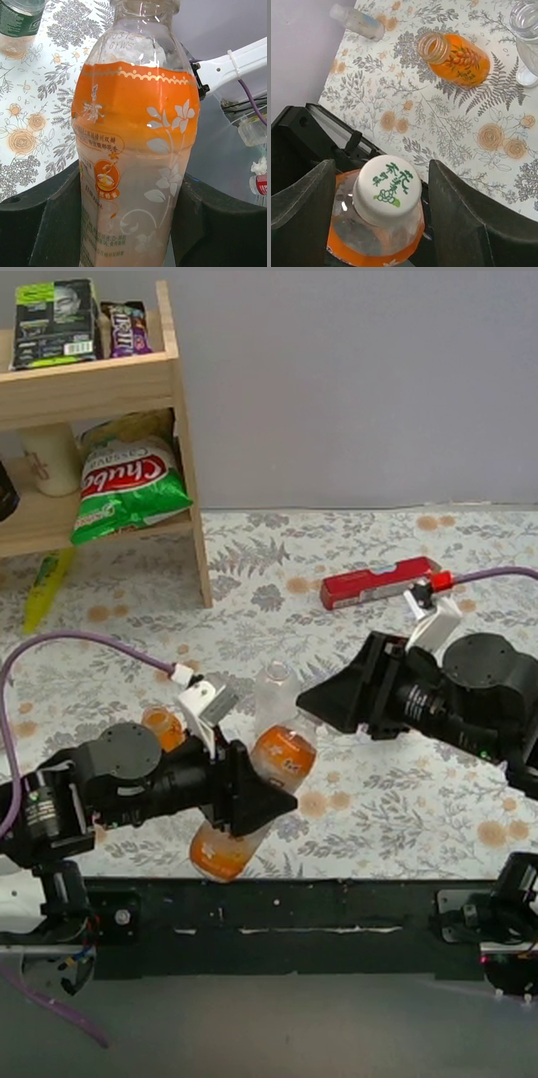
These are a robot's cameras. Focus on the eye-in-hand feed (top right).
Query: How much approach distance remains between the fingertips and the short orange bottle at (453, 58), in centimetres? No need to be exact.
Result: 26 cm.
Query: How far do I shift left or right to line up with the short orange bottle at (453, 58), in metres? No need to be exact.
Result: Right 0.09 m.
